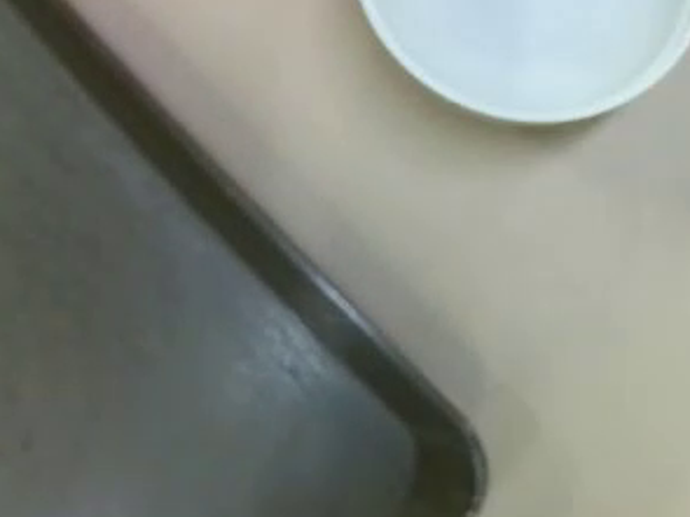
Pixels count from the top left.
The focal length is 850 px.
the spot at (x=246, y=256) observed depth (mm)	283
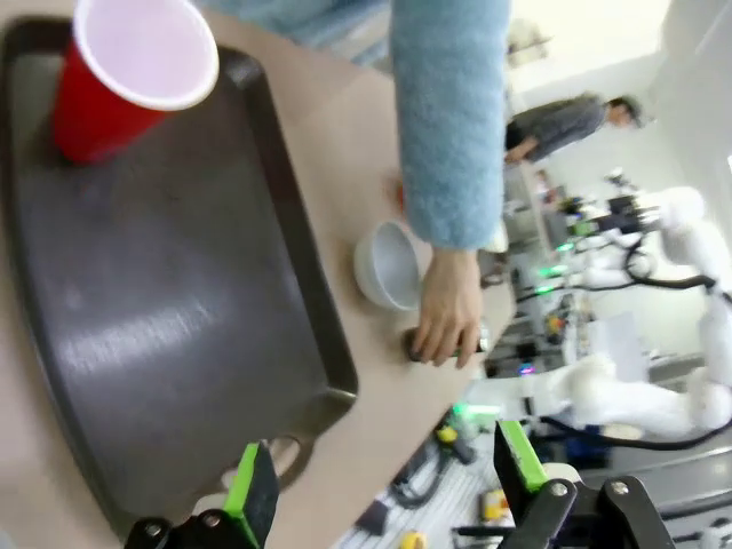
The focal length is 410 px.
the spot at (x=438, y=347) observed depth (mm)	506
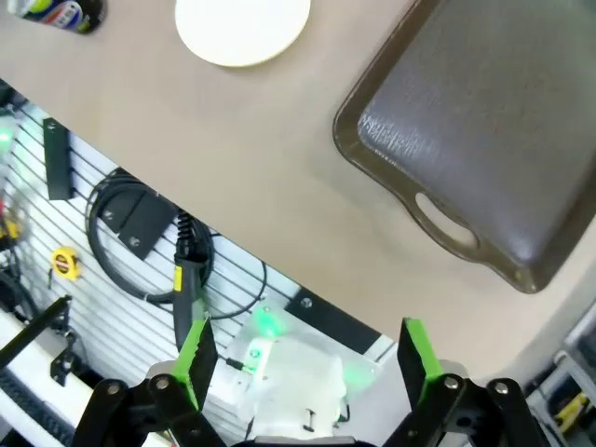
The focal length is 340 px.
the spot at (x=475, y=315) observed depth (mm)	344
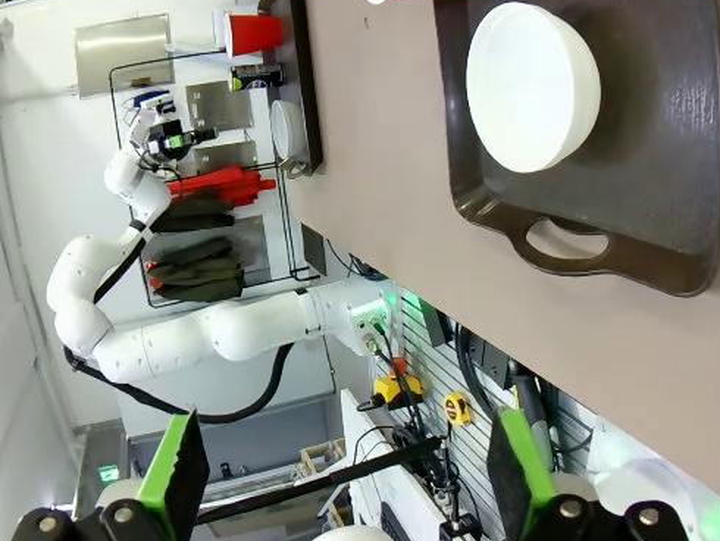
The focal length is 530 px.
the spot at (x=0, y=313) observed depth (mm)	3133
